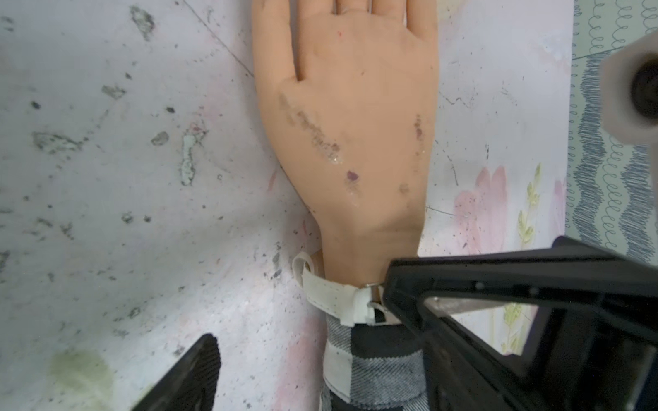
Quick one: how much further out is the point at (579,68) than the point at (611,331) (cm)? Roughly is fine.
34 centimeters.

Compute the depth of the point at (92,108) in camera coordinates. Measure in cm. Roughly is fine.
9 centimeters.

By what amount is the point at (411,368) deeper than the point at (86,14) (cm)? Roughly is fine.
5 centimeters.

